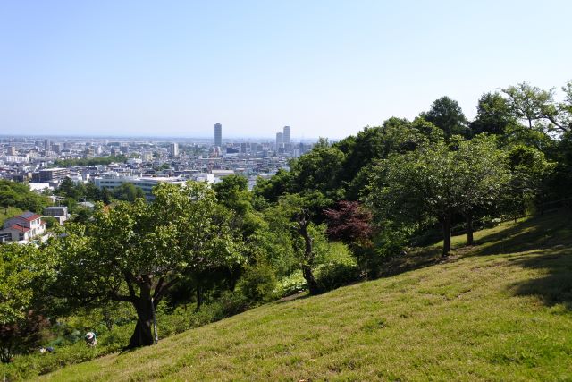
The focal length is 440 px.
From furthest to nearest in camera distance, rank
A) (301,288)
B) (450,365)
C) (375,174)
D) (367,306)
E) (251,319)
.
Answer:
(375,174) → (301,288) → (251,319) → (367,306) → (450,365)

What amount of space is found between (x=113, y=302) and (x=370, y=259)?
8.73 m

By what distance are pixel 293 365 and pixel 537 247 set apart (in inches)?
413

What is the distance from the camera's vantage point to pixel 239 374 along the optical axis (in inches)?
283

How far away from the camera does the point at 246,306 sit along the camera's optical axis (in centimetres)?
1675

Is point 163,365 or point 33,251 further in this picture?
point 33,251

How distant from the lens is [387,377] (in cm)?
612

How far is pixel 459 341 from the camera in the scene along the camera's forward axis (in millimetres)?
6844

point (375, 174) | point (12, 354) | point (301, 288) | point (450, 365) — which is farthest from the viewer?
point (375, 174)

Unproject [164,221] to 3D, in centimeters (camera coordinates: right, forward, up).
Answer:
(-348, 1262, -87)

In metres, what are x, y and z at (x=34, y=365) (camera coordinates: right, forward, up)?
(-6.96, 12.24, -4.82)

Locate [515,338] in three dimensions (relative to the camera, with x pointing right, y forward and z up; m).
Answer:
(3.37, 6.50, -2.17)

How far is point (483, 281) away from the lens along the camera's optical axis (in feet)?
33.0

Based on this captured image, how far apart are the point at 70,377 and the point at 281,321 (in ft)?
15.9

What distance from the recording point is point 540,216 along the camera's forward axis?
19.0 metres

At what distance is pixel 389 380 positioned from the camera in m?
6.03

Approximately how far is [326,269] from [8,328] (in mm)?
10392

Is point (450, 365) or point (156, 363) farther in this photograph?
point (156, 363)

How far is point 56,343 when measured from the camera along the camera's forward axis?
638 inches

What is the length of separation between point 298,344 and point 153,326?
6.11 metres

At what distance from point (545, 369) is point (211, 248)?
9200 millimetres

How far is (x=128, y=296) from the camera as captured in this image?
498 inches

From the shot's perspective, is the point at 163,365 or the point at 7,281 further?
the point at 7,281
